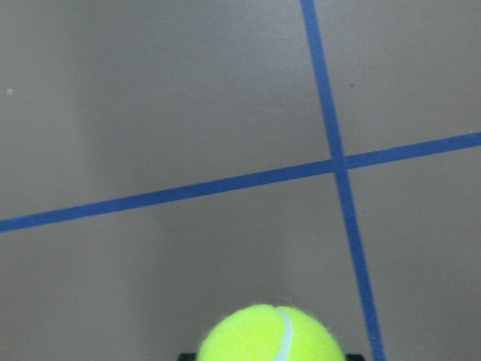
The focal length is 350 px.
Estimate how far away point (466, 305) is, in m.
0.26
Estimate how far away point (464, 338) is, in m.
0.26
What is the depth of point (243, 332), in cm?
13.3
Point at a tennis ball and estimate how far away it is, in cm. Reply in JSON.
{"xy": [263, 332], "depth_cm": 13.1}
